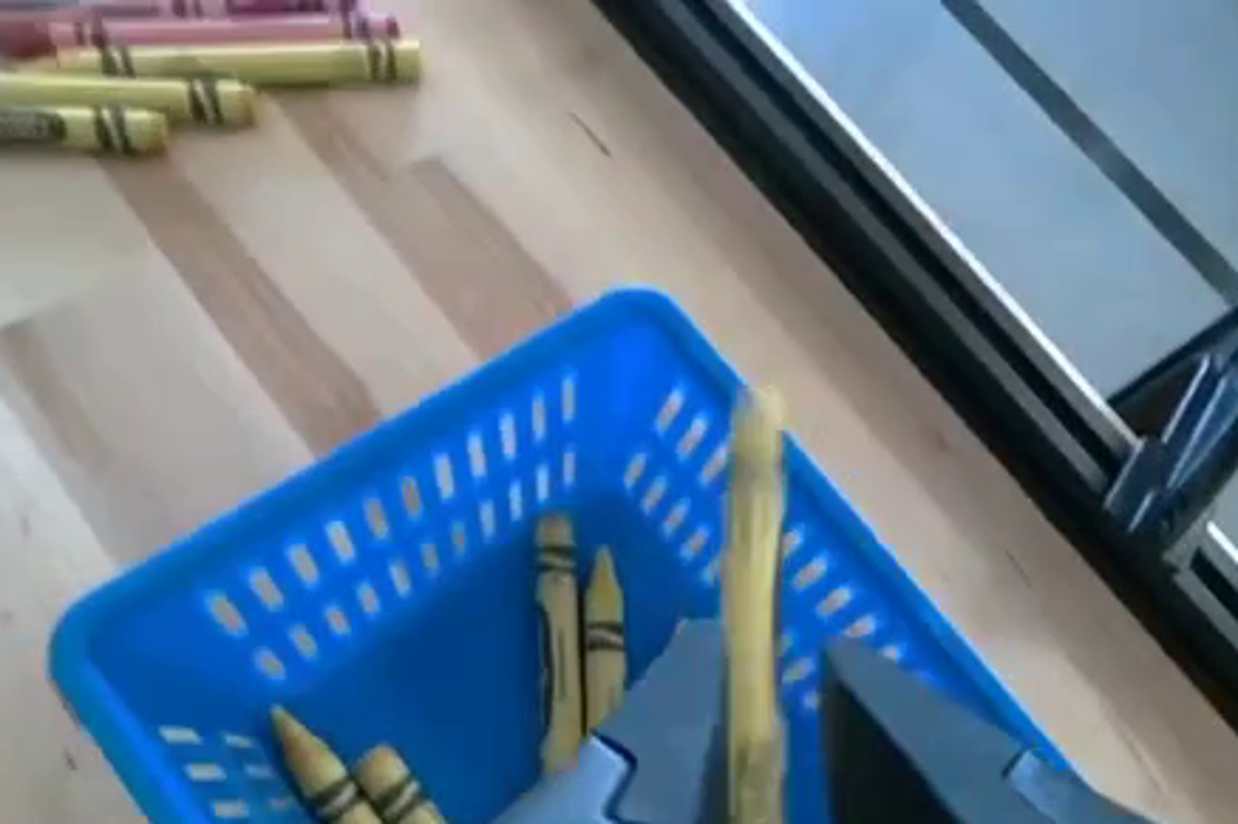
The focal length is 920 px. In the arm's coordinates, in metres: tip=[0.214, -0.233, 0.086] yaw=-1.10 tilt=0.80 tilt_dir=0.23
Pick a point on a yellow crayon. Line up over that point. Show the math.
Yellow crayon: pixel (324, 791)
Going straight down, the gripper lands at: (650, 778)
Gap right in the image ≈ -0.064 m
Gap up in the image ≈ -0.006 m
Image right, in the arm's axes = (cos(yaw), sin(yaw)) = (cos(-1.10), sin(-1.10)) = (0.454, -0.891)
Image up, in the arm's axes = (-sin(yaw), cos(yaw)) = (0.891, 0.454)
Move = gap right × image right + gap up × image up = -0.064 × (0.454, -0.891) + (-0.006) × (0.891, 0.454) = (-0.034, 0.054) m
Target = tip + move = (0.214, -0.233) + (-0.034, 0.054) = (0.180, -0.179) m
Distance to move = √((-0.034)² + 0.054²) = 0.064 m
Already lined up (within 0.02 m)? 0.064 ≥ 0.02, so no
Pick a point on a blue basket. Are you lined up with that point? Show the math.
Blue basket: pixel (335, 604)
Going straight down, the gripper lands at: (650, 778)
Gap right in the image ≈ -0.065 m
Gap up in the image ≈ 0.025 m
Image right, in the arm's axes = (cos(yaw), sin(yaw)) = (cos(-1.10), sin(-1.10)) = (0.454, -0.891)
Image up, in the arm's axes = (-sin(yaw), cos(yaw)) = (0.891, 0.454)
Move = gap right × image right + gap up × image up = -0.065 × (0.454, -0.891) + 0.025 × (0.891, 0.454) = (-0.007, 0.069) m
Target = tip + move = (0.214, -0.233) + (-0.007, 0.069) = (0.207, -0.164) m
Distance to move = √((-0.007)² + 0.069²) = 0.069 m
Lined up (within 0.02 m)? 0.069 ≥ 0.02, so no
